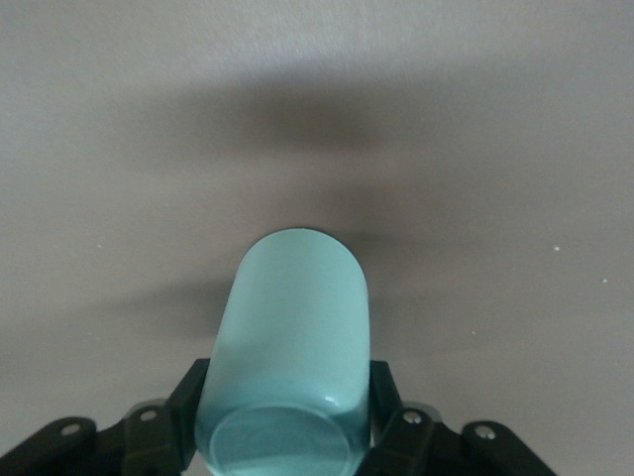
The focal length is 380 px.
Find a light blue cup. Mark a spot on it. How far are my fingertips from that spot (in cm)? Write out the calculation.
Where the fingertips would meet: at (294, 379), depth: about 16.4 cm
Light blue cup: at (282, 409), depth: about 11.2 cm
Forward = object depth - fingertip depth = 11.2 - 16.4 = -5.2 cm
Right of the fingertips: about 0.0 cm
Down from the fingertips: about -1.0 cm
Distance = sqrt(forward^2 + right^2 + down^2) = sqrt((-5.2)^2 + 0.0^2 + (-1.0)^2) = 5.3 cm
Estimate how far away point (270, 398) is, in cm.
11.2
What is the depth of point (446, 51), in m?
0.145
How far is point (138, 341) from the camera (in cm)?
20.4
